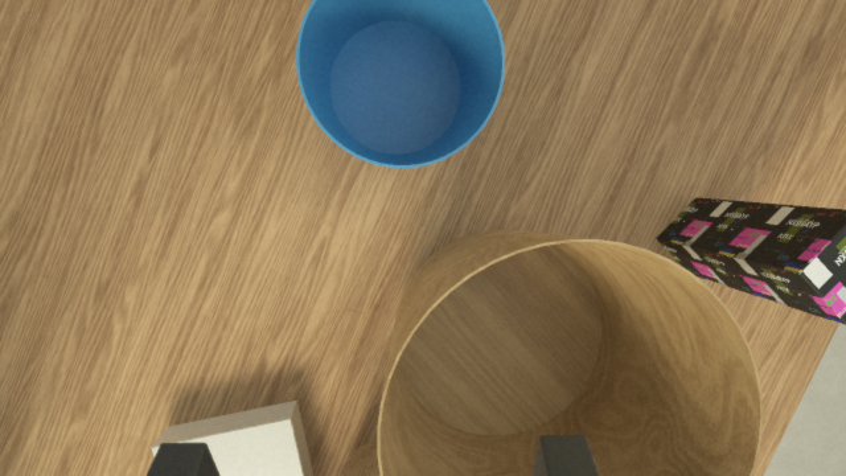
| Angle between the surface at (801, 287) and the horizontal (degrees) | 89° |
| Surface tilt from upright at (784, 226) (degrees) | 0° |
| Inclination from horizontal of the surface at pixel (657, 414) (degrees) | 85° |
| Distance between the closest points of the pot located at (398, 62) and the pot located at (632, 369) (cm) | 5.9 centimetres |
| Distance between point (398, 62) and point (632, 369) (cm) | 29.9 centimetres |
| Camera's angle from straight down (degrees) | 8° |
